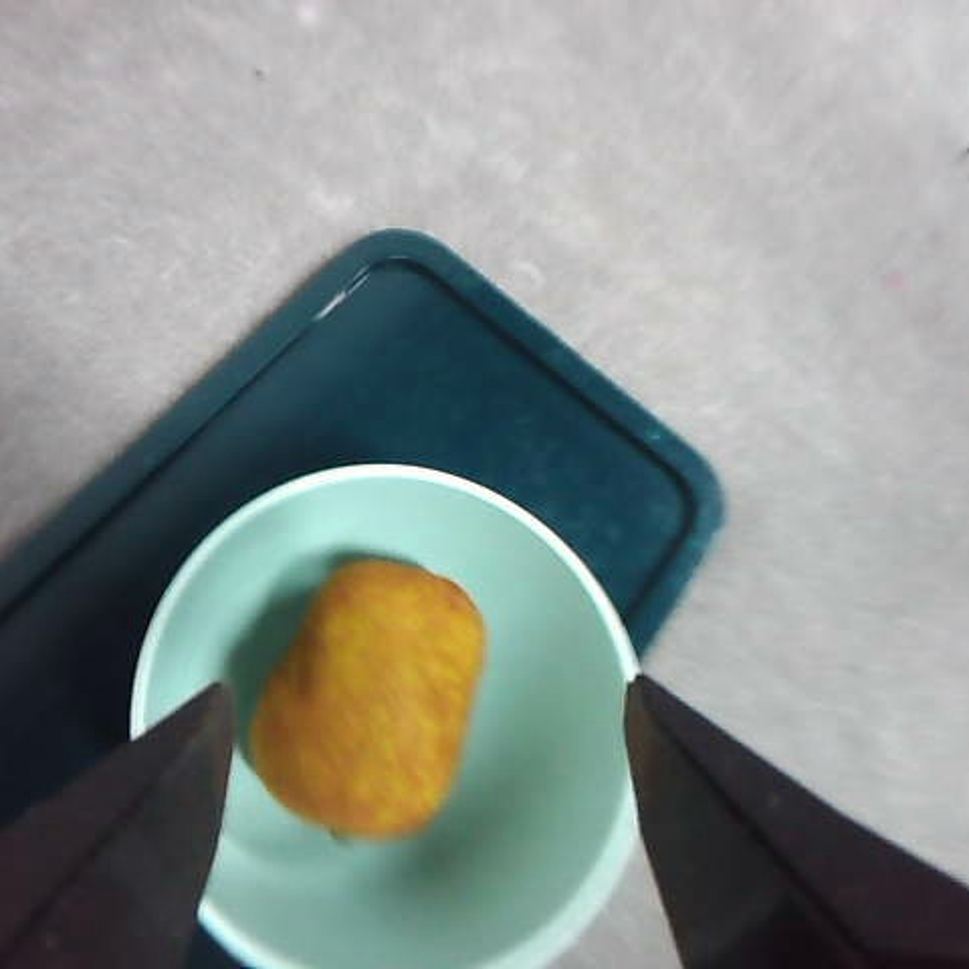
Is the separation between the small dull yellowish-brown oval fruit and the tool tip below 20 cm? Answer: Yes.
